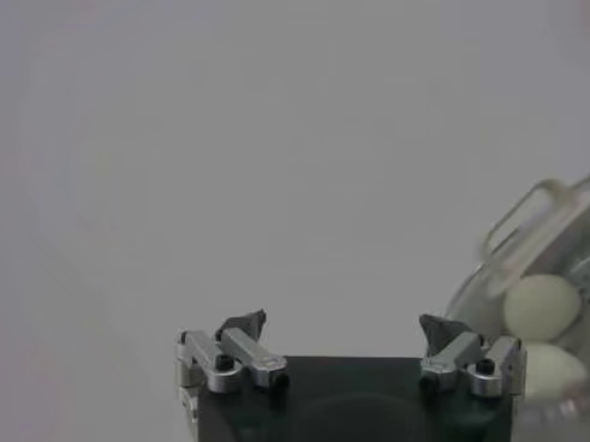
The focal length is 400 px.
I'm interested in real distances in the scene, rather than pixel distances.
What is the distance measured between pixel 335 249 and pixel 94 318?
0.36 meters

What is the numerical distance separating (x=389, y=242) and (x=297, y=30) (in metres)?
0.33

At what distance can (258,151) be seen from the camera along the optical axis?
1.876 feet

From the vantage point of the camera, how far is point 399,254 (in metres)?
0.56

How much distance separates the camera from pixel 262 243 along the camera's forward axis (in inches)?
22.57

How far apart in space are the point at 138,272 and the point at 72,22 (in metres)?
0.36

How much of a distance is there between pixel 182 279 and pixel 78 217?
0.558ft

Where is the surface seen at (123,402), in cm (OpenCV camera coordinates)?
(-24.4, 26.0, 58.4)

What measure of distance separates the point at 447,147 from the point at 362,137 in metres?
0.12

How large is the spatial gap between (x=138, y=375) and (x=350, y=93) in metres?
0.51

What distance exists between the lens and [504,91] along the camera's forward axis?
552 millimetres

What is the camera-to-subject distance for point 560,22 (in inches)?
21.61

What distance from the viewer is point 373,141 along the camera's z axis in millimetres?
563

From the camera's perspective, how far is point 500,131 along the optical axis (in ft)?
1.81

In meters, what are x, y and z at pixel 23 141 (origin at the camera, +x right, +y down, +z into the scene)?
(-0.381, -0.113, 0.588)

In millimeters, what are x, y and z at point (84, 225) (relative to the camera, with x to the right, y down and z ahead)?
(-297, 6, 587)

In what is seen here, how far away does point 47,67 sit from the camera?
1.920ft

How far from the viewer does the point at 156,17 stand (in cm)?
57.5
